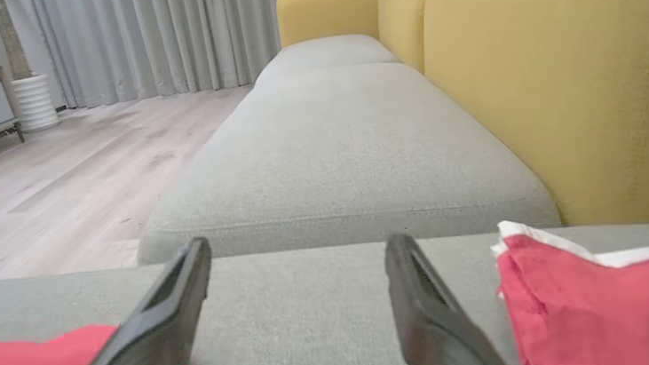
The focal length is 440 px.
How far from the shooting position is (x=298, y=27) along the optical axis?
2.663m

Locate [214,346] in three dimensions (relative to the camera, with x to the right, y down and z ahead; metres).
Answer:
(-0.071, 0.106, 0.272)

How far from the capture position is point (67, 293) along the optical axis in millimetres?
368

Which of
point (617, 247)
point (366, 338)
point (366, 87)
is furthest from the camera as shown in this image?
point (366, 87)

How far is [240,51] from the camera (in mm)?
3532

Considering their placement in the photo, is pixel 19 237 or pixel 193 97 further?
pixel 193 97

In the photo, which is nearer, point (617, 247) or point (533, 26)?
point (617, 247)

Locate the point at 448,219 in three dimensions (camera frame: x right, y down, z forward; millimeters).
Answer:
(147, 45, 532)

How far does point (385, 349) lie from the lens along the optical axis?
259mm

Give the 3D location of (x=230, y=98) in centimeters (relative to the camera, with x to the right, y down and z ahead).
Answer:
(-67.8, -60.4, 315.6)

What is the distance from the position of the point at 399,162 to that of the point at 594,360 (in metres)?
0.434

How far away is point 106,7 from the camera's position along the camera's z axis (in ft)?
11.186

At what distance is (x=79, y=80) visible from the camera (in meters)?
3.593

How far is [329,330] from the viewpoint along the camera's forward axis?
27.8cm

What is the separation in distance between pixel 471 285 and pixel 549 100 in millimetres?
395

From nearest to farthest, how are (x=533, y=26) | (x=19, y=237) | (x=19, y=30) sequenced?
(x=533, y=26), (x=19, y=237), (x=19, y=30)

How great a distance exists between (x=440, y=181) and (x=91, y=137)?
8.417 ft

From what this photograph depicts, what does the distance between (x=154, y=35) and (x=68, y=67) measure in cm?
79.8

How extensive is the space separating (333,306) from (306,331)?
32 mm

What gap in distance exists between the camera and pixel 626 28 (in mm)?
465

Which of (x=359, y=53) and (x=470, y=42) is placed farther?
(x=359, y=53)

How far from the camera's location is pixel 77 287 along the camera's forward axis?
37.7cm

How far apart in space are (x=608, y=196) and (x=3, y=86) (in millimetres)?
3108
